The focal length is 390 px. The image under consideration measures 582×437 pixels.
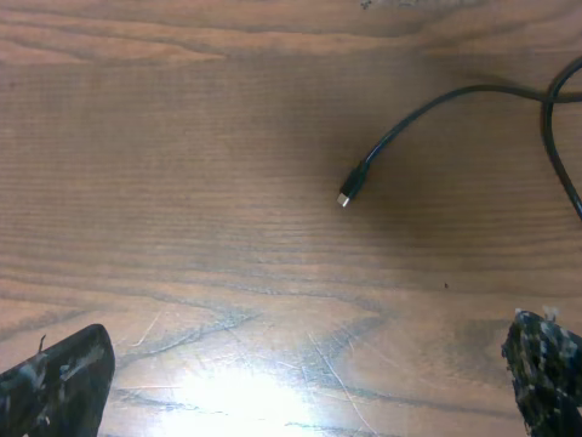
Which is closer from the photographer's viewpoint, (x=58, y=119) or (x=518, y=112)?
(x=518, y=112)

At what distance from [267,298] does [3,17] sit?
0.296 meters

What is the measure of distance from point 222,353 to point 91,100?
0.667ft

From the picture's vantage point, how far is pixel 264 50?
11.10 inches

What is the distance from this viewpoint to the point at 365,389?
0.242m

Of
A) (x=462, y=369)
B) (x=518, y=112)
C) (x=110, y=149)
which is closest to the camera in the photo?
(x=462, y=369)

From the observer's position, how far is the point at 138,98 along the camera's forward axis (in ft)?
0.933

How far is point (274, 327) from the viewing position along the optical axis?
0.828 ft

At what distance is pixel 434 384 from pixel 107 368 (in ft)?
0.681

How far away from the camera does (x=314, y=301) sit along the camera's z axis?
25.3cm

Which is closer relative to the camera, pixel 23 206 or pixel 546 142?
pixel 546 142

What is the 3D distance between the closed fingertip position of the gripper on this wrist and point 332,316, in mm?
160

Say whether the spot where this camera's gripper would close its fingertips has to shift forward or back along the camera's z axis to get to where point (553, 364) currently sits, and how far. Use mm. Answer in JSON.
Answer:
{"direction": "back", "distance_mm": 19}

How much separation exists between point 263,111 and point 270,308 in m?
0.135

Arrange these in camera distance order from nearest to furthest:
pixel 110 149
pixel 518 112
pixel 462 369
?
pixel 462 369, pixel 518 112, pixel 110 149

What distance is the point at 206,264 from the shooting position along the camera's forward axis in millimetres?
262

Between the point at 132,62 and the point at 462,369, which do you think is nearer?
the point at 462,369

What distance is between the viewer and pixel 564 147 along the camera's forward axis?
254mm

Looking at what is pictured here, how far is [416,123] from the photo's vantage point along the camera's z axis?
26.5cm

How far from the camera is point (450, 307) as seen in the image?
9.65 inches

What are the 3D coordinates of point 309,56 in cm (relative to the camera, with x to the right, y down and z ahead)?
(1.4, -11.5, 27.8)

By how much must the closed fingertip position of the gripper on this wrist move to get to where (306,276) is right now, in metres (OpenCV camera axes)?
(0.008, 0.003, 0.161)

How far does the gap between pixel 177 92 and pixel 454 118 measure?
0.194m

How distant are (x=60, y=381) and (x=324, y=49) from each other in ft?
0.862

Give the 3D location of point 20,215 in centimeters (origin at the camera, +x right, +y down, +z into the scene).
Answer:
(-19.1, -0.2, 27.8)

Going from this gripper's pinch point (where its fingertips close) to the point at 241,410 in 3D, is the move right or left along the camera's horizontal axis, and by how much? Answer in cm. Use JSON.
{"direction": "left", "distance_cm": 3.2}

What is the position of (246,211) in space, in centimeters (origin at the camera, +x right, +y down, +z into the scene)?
(-2.9, -0.4, 26.5)
